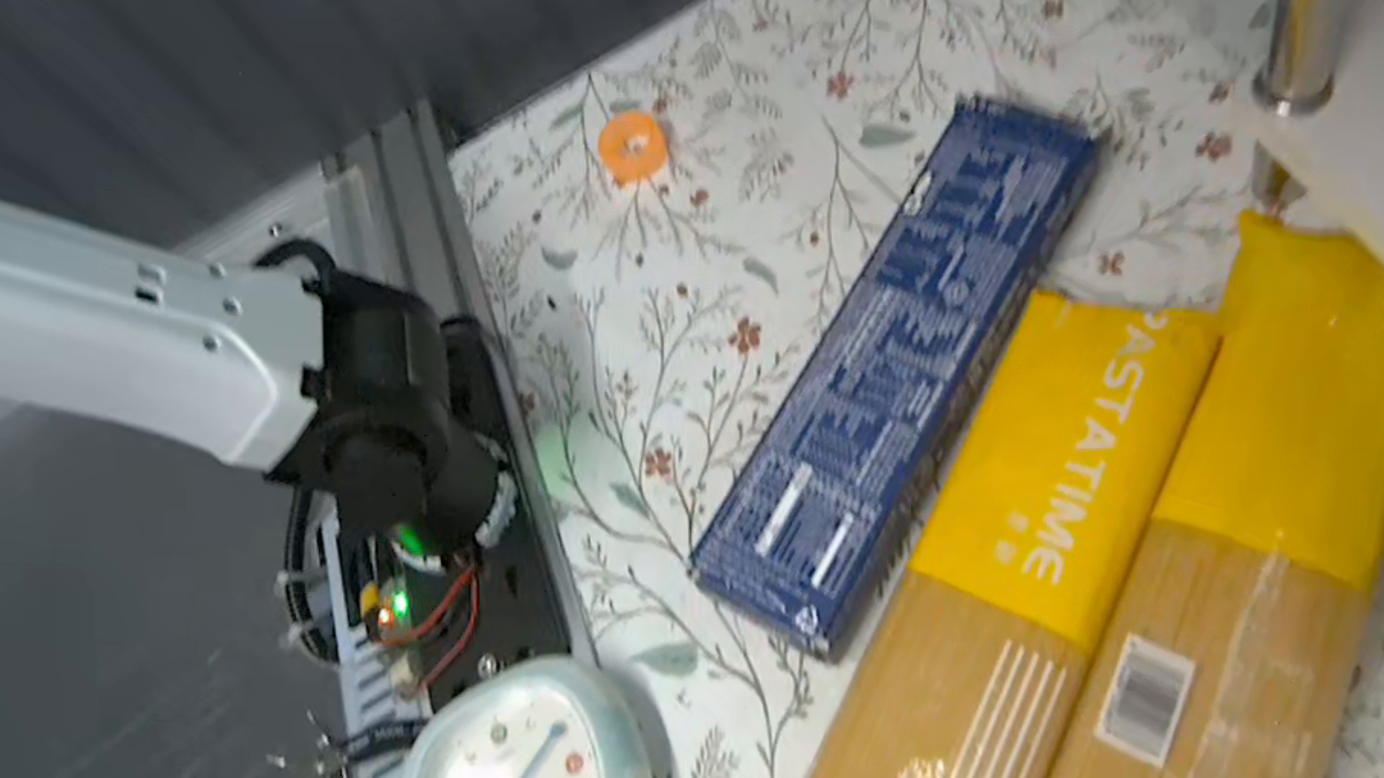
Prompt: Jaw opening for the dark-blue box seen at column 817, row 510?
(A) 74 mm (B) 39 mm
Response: A

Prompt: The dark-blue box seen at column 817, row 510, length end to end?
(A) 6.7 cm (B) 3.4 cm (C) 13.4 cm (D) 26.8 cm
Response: D

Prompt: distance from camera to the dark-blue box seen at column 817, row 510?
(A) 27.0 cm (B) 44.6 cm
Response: B

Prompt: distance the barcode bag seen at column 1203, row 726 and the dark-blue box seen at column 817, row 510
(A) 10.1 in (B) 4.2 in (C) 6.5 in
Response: C

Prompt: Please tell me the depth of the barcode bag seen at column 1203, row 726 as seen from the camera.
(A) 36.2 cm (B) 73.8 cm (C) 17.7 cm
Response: A

